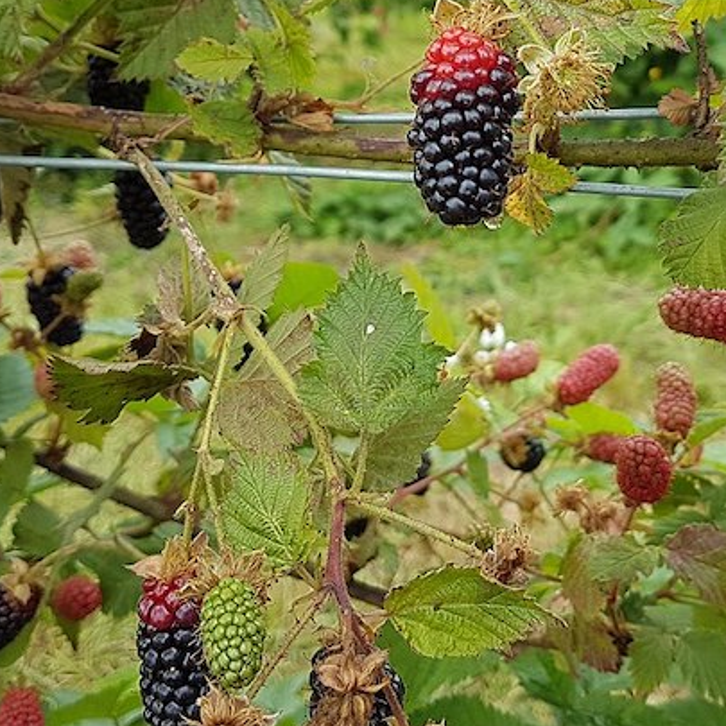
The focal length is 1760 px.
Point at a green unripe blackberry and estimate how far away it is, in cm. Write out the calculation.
Pixel: (233, 633)
Endpoints: (233, 578), (235, 694)
Size in the image = sqrt((235 - 233)^2 + (694 - 578)^2) = 116 px
Physical size: about 1.9 cm
Depth = focal length * physical size / size in the image = 1760 * 1.9 / 116 = 28.8 cm
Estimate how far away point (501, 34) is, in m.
0.308
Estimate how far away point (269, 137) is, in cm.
43.1
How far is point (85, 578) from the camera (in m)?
0.541
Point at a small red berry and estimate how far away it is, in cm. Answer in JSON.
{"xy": [716, 316], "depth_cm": 39.2}
